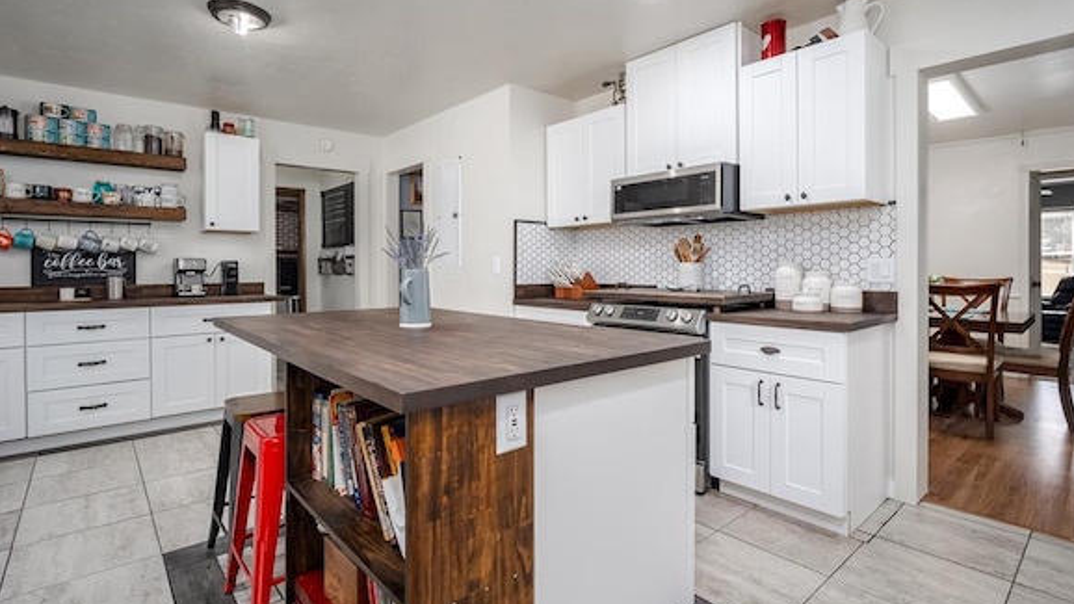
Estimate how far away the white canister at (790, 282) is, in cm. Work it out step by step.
Opposite edges: (789, 262), (787, 308)
True size ~ 25.1 cm
Size in pixels = sqrt((789 - 787)**2 + (308 - 262)**2) = 46 px
Focal length ~ 530 px
Distance = focal length * true size / size in pixels = 530 * 25.1 / 46 = 289.2 cm
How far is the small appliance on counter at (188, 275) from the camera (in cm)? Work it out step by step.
Opposite edges: (190, 257), (190, 296)
True size ~ 30.1 cm
Size in pixels = 296 - 257 = 39 px
Distance = focal length * true size / size in pixels = 530 * 30.1 / 39 = 409.1 cm
